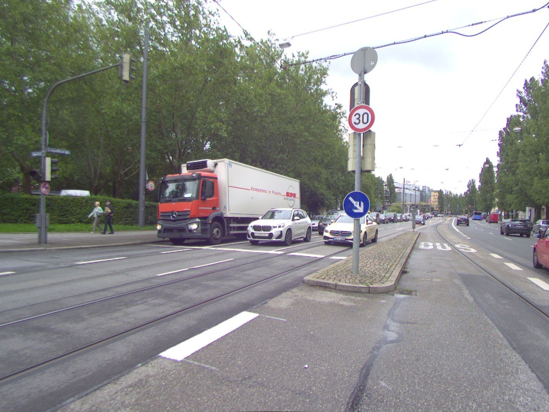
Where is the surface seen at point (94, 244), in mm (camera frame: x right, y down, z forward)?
(-6622, 1357, 12401)

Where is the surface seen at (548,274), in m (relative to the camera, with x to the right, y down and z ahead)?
(7.04, 1.68, 8.69)

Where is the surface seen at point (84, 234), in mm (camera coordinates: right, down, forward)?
(-8291, 1195, 14678)

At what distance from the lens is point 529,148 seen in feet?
191

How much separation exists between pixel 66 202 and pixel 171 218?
433 inches

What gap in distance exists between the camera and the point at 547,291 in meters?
6.66

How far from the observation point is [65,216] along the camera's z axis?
21111mm

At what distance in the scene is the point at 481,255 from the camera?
11.8 m

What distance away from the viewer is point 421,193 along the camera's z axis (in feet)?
23.2

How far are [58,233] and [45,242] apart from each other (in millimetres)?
3105

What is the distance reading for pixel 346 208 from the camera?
756 centimetres

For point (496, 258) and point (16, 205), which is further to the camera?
point (16, 205)

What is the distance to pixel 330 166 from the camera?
5897 centimetres

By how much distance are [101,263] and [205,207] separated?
21.6ft

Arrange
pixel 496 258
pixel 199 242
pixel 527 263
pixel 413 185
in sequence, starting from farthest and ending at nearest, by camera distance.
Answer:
pixel 199 242, pixel 496 258, pixel 527 263, pixel 413 185

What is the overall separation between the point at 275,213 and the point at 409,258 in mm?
7609

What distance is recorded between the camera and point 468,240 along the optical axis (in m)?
18.2

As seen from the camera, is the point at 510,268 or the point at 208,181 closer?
the point at 510,268

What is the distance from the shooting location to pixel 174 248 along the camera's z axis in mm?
11457

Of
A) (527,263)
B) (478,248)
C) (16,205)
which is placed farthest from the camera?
(16,205)

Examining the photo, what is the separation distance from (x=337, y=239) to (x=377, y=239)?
1.86m

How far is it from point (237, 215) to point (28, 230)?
958 cm

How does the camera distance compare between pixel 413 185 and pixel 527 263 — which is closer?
pixel 413 185
